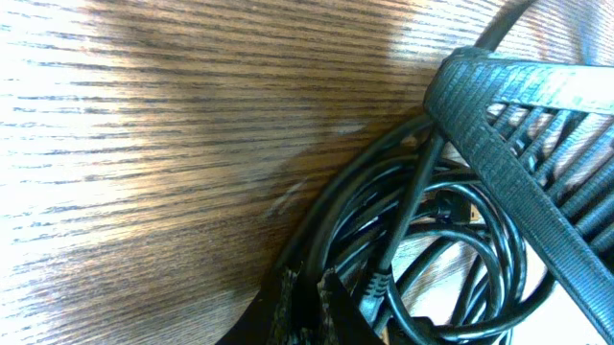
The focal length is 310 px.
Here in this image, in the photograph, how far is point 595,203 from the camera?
74 mm

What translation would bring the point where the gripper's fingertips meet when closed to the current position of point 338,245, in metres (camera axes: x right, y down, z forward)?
(0.011, -0.010, 0.008)

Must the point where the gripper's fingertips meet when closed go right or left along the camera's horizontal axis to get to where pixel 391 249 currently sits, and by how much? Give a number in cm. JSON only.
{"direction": "right", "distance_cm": 2.9}

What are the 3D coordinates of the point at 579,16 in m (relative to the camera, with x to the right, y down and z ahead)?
(0.145, -0.083, 0.164)

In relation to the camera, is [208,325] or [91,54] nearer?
[91,54]

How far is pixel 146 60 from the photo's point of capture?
0.215 ft

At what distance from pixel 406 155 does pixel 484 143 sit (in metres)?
0.03

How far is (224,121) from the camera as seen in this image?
7.8 centimetres

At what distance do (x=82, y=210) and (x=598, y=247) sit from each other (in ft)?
0.39

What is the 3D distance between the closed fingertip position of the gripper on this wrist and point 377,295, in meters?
0.03

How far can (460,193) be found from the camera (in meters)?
0.12

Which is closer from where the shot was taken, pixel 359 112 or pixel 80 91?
pixel 80 91

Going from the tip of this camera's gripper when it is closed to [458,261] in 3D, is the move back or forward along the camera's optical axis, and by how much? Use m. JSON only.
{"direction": "forward", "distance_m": 0.075}

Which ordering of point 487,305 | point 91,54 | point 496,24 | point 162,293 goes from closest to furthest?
point 91,54 < point 162,293 < point 496,24 < point 487,305

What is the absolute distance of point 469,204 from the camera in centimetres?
13.3

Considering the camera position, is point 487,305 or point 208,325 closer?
point 208,325

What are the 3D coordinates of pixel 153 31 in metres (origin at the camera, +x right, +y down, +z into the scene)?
(-0.032, -0.030, 0.065)

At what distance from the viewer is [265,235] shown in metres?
0.10

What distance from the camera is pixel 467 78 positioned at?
0.256ft

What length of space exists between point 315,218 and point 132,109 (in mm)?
59

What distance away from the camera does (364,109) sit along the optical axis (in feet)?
0.34

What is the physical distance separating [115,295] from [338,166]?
7.2 centimetres

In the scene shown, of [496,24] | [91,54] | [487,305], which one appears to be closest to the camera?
[91,54]

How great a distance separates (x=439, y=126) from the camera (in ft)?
0.28

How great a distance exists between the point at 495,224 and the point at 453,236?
0.02m

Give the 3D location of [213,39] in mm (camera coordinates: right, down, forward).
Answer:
(-22, -31, 71)

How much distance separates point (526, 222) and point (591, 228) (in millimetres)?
14
